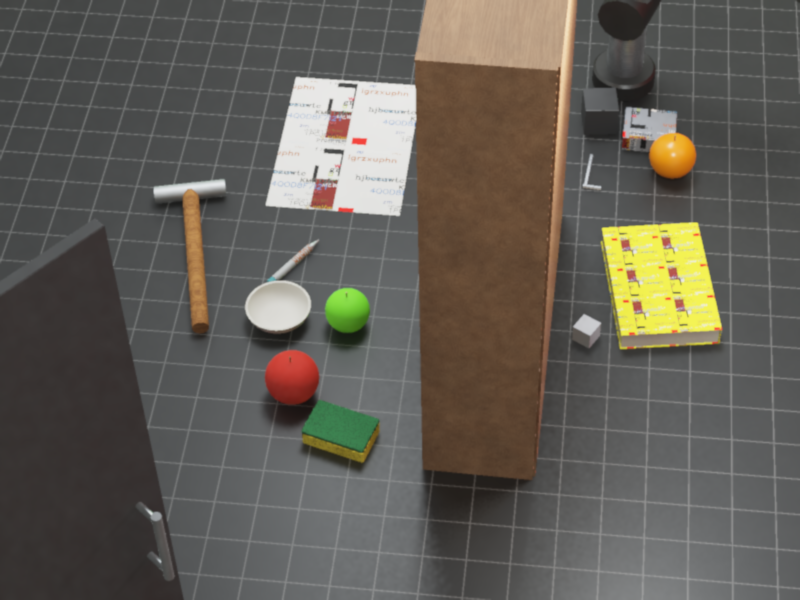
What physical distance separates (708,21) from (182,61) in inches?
35.29

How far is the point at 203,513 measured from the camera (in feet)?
7.918

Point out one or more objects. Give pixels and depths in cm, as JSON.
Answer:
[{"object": "sponge", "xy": [340, 430], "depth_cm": 246.5}, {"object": "marker", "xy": [293, 262], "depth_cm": 269.5}]

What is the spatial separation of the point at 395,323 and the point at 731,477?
1.763ft

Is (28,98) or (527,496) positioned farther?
(28,98)

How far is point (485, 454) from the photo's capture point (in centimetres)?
240.8

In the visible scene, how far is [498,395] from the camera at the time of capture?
90.84 inches

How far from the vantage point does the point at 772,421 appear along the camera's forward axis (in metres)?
2.495

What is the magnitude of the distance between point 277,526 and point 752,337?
0.746 m

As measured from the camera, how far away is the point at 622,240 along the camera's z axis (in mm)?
2682

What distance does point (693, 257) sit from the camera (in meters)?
2.657

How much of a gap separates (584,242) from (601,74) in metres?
0.345

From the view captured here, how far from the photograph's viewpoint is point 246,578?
2345mm

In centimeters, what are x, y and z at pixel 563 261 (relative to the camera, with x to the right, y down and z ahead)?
(24.7, -5.8, 269.9)

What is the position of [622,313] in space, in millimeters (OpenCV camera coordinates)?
(322, 20, 2588)

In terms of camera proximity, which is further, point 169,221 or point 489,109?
point 169,221

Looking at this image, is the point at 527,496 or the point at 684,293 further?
the point at 684,293

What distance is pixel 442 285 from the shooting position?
215.9cm
